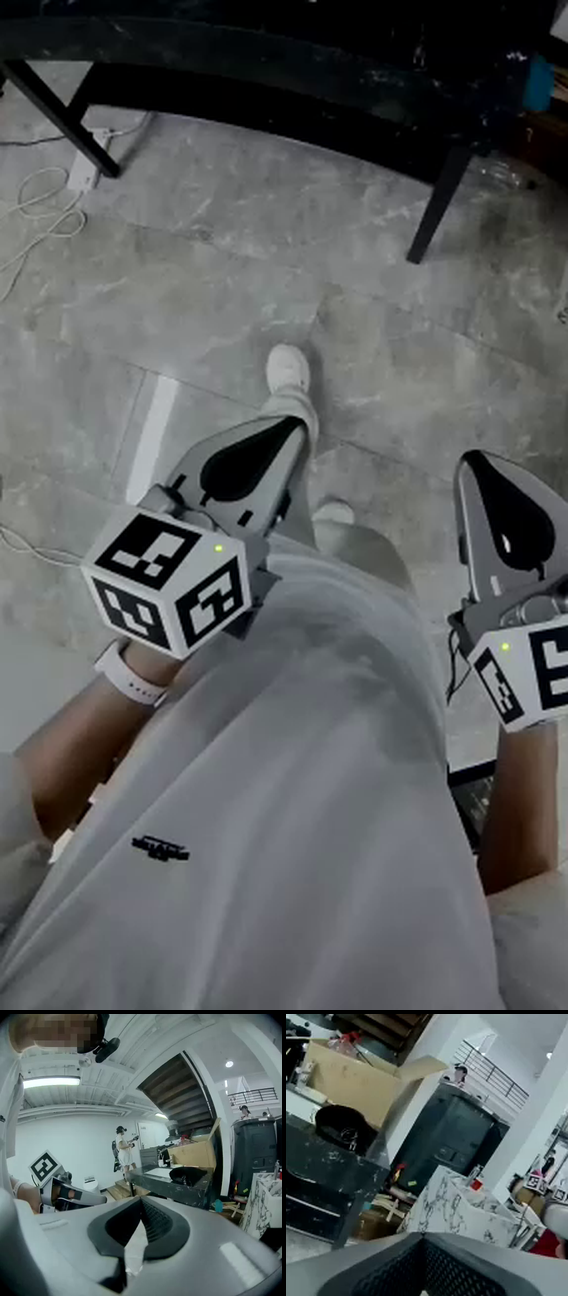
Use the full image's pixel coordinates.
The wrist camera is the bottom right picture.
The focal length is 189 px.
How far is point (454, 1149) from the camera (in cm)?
152.4
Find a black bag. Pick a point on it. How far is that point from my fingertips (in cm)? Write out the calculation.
Where the fingertips would meet: at (441, 1226), depth ≈ 11.0 cm
Black bag: at (343, 1125), depth ≈ 61.6 cm
Forward = object depth - fingertip depth = 61.6 - 11.0 = 50.6 cm
Right of the fingertips ≈ -29.7 cm
Down from the fingertips ≈ -9.9 cm
Total distance = sqrt(forward^2 + right^2 + down^2) = sqrt(50.6^2 + (-29.7)^2 + (-9.9)^2) = 59.5 cm
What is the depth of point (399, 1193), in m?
1.47
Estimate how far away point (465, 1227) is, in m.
0.83
